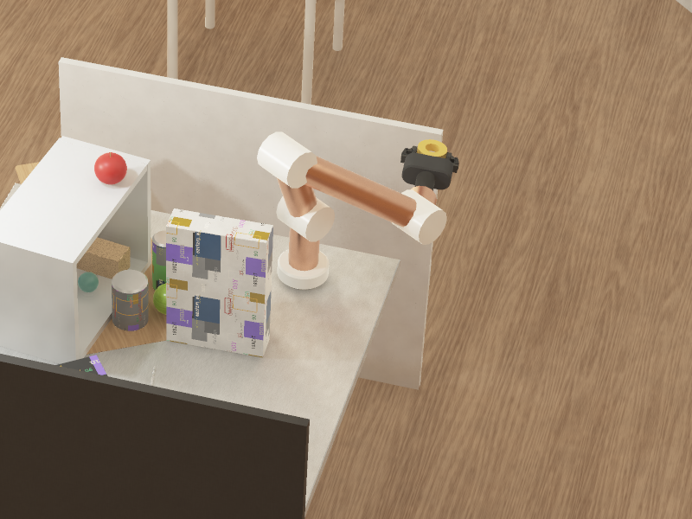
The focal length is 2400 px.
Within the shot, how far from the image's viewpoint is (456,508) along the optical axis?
215.71 inches

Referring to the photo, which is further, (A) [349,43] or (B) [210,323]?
(A) [349,43]

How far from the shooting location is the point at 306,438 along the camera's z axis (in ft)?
14.246

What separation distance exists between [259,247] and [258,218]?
899 mm

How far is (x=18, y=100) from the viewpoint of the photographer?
661.5cm

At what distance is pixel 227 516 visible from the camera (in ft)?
14.822

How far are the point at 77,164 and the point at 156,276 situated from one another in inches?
11.47

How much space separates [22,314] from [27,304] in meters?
0.033

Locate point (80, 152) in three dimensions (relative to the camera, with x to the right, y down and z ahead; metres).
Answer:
(-0.543, -0.219, 4.908)

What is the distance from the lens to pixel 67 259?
15.227ft

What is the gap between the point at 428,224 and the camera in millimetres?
4945

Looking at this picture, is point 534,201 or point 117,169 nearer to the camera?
point 117,169

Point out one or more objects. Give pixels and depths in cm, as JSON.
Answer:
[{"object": "ball", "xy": [88, 282], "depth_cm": 493.9}]

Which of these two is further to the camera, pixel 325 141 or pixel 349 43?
pixel 349 43

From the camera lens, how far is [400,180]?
5.401 meters

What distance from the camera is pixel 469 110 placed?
6.679m

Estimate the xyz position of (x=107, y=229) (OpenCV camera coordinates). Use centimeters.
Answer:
(-50.1, -6.3, 503.9)

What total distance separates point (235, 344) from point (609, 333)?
4.675 ft
